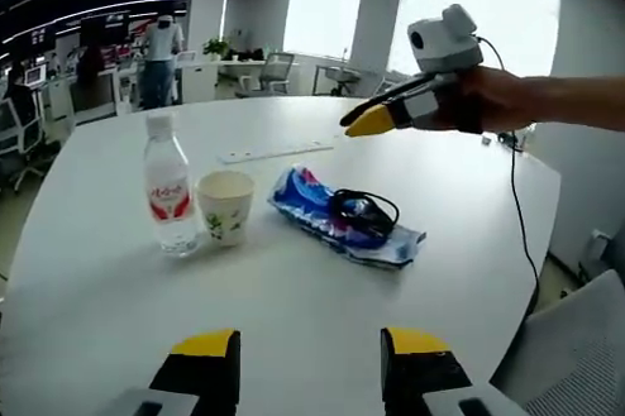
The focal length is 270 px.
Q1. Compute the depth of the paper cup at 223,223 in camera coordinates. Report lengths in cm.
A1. Around 30.6 cm.

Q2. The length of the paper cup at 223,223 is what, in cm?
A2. Around 9.4 cm.

